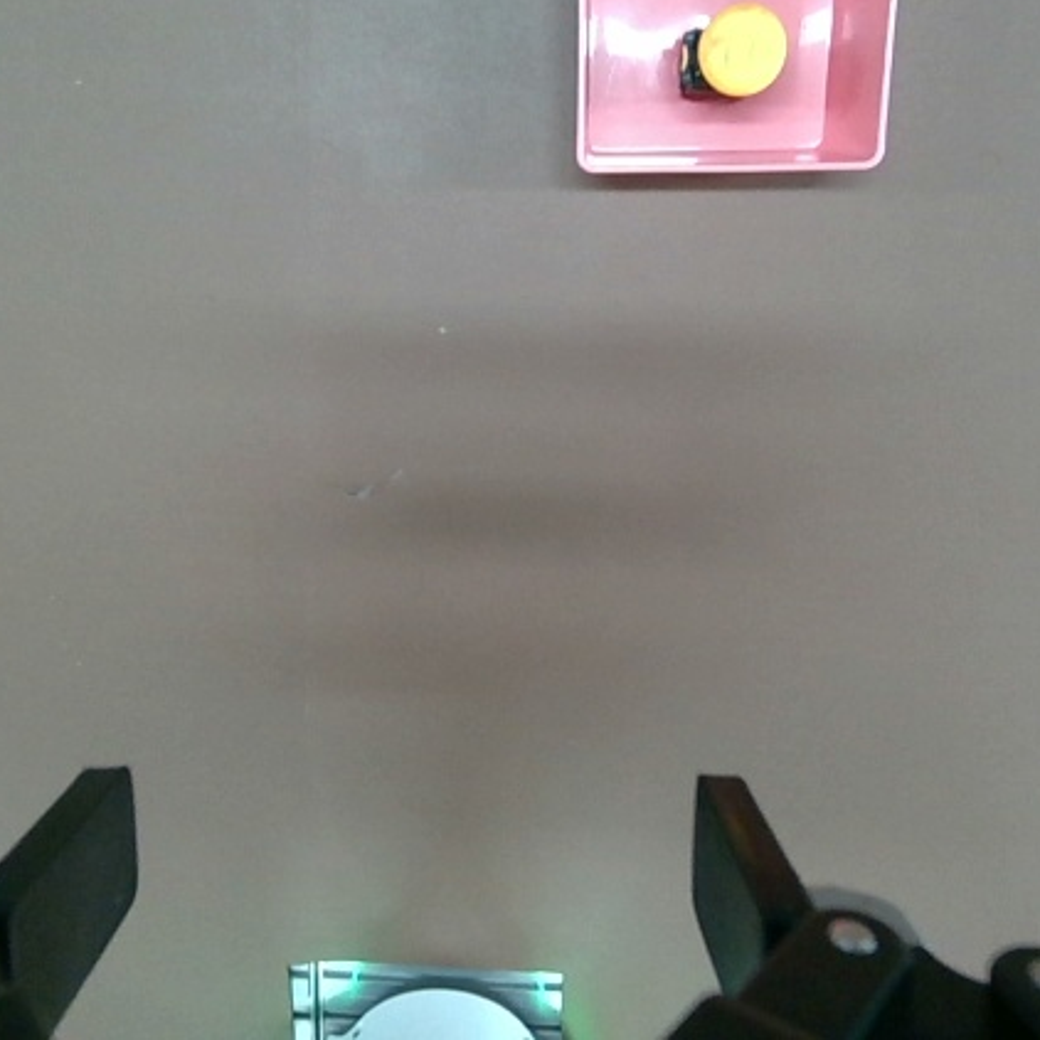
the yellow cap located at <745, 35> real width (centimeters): 4
